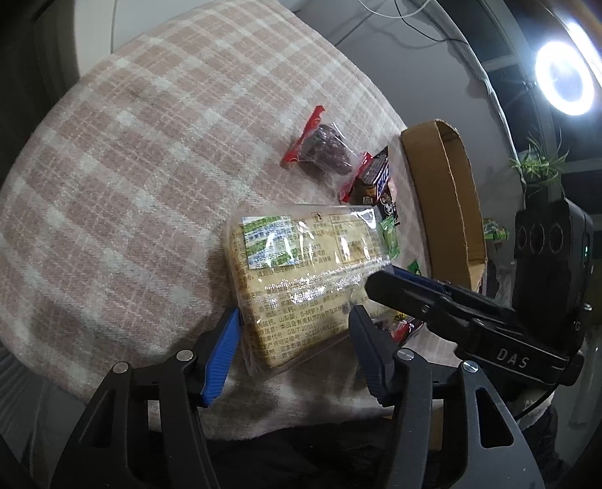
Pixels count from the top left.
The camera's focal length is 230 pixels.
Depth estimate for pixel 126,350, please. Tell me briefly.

In this image, the depth of pixel 126,350 is roughly 9.9cm.

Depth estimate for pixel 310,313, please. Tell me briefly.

In this image, the depth of pixel 310,313 is roughly 12.6cm.

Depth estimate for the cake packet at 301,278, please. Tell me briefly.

In this image, the depth of the cake packet at 301,278 is roughly 12.7cm.

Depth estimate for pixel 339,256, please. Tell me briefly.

In this image, the depth of pixel 339,256 is roughly 14.4cm.

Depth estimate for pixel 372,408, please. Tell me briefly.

In this image, the depth of pixel 372,408 is roughly 21.3cm.

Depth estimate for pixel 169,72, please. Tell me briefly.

In this image, the depth of pixel 169,72 is roughly 11.6cm.

